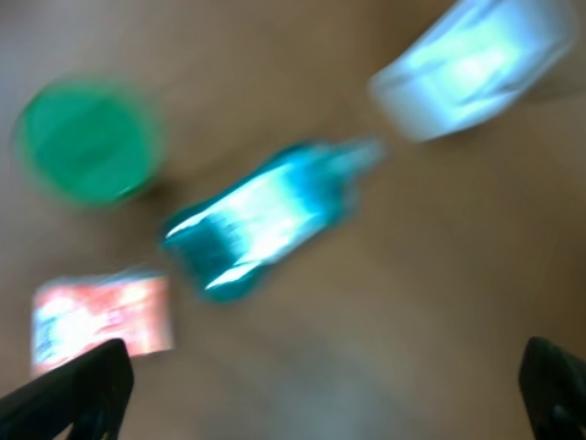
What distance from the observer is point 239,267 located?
0.310 m

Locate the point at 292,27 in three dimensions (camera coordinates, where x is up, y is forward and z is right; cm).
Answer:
(17.1, 35.2, 0.0)

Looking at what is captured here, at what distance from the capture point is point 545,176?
0.473 metres

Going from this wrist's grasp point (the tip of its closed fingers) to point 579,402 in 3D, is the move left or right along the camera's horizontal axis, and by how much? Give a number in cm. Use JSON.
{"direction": "right", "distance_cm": 4.6}

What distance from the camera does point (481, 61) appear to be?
343 mm

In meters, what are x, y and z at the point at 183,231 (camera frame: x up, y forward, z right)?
(-0.008, 0.299, -0.079)

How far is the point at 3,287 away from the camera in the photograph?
27.6cm

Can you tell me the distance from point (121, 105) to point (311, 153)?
0.491 feet

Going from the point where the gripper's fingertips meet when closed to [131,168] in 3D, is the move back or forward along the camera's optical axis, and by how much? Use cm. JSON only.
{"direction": "forward", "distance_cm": 13.1}

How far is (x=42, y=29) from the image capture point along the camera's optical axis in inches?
11.25

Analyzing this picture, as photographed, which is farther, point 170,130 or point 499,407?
point 499,407

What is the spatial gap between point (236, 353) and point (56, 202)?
0.174 metres

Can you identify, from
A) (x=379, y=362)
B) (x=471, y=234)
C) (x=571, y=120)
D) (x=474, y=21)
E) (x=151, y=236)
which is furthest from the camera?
(x=571, y=120)

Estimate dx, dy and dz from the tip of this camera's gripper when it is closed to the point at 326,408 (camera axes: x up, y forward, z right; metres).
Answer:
(-0.138, 0.264, 0.023)

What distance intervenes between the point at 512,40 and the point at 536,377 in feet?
1.177

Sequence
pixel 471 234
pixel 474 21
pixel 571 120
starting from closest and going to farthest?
1. pixel 474 21
2. pixel 471 234
3. pixel 571 120

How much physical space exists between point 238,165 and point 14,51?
165mm

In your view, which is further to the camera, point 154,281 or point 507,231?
point 507,231

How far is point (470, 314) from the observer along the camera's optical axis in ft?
1.392

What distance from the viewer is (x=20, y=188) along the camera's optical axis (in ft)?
0.919

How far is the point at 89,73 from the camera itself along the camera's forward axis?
0.969 feet

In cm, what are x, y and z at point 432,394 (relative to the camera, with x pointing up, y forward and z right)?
(-18.3, 40.3, 14.7)

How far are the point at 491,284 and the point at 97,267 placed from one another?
39.5 cm

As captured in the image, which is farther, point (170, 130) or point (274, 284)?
point (274, 284)

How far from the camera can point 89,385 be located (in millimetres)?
83

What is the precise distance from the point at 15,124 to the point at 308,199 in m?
0.207

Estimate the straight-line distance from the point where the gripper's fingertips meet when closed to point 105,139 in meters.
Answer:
0.184
